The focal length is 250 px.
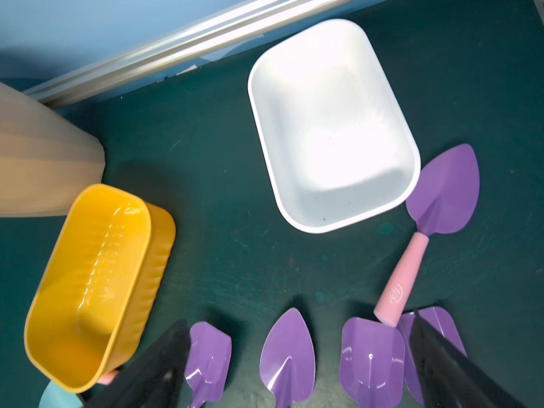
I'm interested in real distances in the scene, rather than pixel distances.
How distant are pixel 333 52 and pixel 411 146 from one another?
0.591 ft

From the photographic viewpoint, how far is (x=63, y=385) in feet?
1.119

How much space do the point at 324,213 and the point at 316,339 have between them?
14.8 centimetres

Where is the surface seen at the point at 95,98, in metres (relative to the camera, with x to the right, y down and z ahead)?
(-0.339, -0.191, 0.512)

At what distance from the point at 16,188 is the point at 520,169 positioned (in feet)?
2.163

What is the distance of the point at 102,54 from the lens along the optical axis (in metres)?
0.427

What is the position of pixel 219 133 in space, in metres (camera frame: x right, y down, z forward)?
(-0.083, -0.108, 0.416)

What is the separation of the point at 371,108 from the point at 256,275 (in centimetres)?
26.9

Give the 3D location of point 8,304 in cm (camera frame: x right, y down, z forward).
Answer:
(-48.6, 17.5, 51.7)

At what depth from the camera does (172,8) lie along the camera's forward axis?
36.1 centimetres

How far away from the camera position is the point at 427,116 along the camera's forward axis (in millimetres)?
305

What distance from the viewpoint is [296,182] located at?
0.344 m

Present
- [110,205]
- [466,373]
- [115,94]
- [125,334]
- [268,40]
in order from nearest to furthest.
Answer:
1. [466,373]
2. [125,334]
3. [268,40]
4. [110,205]
5. [115,94]

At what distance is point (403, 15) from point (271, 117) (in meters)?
0.239

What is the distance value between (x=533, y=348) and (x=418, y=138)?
243 mm

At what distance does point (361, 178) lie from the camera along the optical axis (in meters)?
0.321

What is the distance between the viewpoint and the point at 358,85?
1.119 feet

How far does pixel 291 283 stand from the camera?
33.2cm

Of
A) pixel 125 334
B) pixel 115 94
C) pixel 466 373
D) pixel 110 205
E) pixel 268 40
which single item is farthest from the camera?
pixel 115 94

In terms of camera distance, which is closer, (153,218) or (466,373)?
(466,373)

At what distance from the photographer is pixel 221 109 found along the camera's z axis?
423mm

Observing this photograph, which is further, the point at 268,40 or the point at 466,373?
the point at 268,40

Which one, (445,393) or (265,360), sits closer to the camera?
(445,393)
